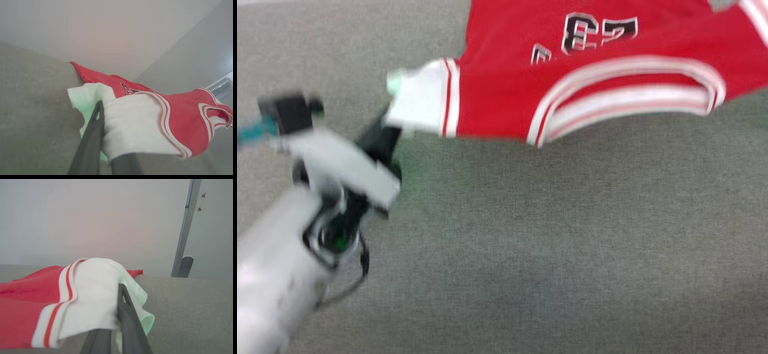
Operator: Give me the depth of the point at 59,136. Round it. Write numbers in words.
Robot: Sixteen centimetres
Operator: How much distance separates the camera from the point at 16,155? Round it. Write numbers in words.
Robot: Twelve centimetres
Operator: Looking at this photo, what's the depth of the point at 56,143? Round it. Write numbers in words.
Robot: Fifteen centimetres
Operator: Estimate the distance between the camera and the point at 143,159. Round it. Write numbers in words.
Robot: Twenty-three centimetres
